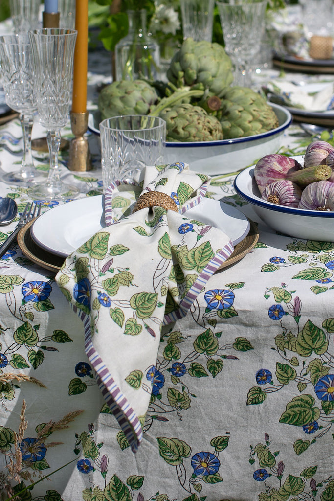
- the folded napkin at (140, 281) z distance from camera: 90.8 centimeters
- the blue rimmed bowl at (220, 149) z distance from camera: 128.9 centimeters
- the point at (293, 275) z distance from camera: 97.1 centimeters
